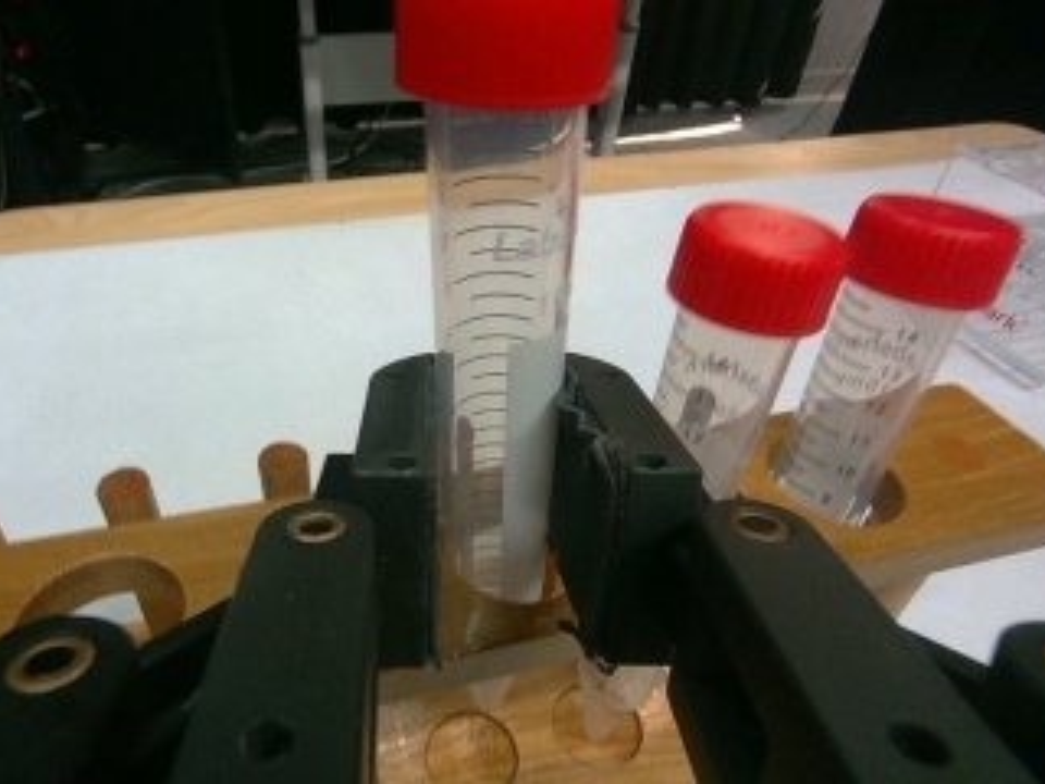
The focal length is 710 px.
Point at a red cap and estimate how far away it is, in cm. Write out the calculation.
Location: (762, 259)
Edge pixels: (680, 242), (834, 294)
Size in the image = √((834 - 680)² + (294 - 242)²) = 163 px
Actual size ≈ 2.0 cm
Distance from the camera = focal length × actual size / size in the image = 710 × 2.0 / 163 = 8.7 cm
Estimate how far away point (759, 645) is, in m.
0.057
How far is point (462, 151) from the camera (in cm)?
6.4
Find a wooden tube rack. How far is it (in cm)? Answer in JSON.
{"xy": [984, 498], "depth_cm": 12.0}
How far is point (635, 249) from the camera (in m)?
0.364
